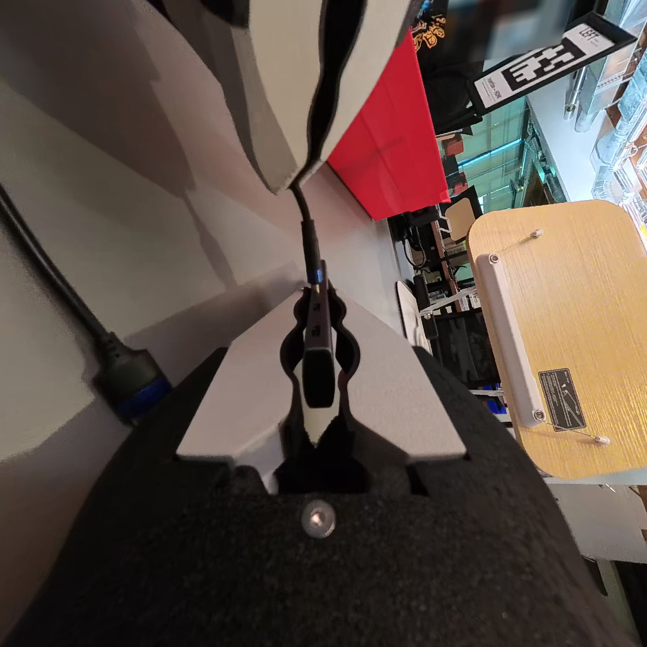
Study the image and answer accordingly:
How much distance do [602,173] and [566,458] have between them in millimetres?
5585

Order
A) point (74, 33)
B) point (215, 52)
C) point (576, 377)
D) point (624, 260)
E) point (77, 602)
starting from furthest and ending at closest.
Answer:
point (624, 260)
point (576, 377)
point (74, 33)
point (215, 52)
point (77, 602)

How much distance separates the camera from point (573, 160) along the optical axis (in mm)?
4374

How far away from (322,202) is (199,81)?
0.434 feet

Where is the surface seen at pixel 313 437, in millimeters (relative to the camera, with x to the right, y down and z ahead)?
(-6, 65, 166)

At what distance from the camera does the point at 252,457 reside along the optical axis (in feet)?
0.214

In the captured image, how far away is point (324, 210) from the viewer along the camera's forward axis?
0.862 ft

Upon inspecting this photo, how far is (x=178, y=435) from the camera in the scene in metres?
0.068

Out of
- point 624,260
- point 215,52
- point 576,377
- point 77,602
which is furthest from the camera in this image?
point 624,260

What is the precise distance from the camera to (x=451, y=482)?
0.193 ft

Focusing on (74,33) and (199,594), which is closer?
(199,594)

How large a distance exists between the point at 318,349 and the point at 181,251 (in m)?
0.073

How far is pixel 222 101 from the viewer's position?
164 mm

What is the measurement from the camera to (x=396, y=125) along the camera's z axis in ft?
0.837

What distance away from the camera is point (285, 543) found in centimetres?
4.7

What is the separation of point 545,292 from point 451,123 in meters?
0.748

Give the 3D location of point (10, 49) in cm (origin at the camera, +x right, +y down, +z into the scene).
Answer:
(-8.9, -7.8, 8.1)

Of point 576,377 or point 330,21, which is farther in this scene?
point 576,377

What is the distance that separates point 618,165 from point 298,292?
5.702 meters

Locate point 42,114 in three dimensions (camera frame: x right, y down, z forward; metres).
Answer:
(-0.083, -0.062, 0.084)

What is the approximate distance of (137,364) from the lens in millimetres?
86

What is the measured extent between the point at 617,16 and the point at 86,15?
203.83 inches

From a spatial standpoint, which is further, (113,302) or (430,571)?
(113,302)
